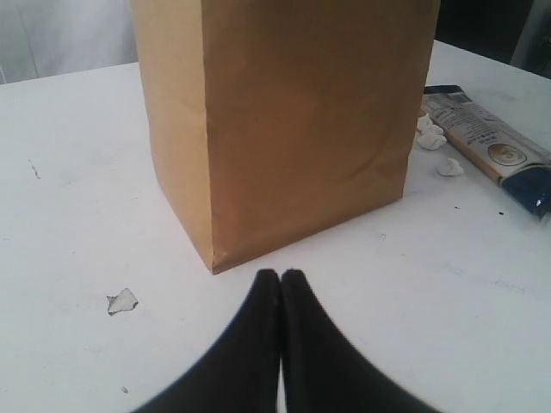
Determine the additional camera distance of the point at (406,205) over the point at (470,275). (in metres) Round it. 0.08
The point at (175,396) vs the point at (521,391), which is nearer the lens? point at (175,396)
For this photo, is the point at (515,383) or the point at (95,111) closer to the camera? point at (515,383)
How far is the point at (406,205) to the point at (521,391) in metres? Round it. 0.19
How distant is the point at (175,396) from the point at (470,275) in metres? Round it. 0.33
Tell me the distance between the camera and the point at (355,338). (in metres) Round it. 0.29
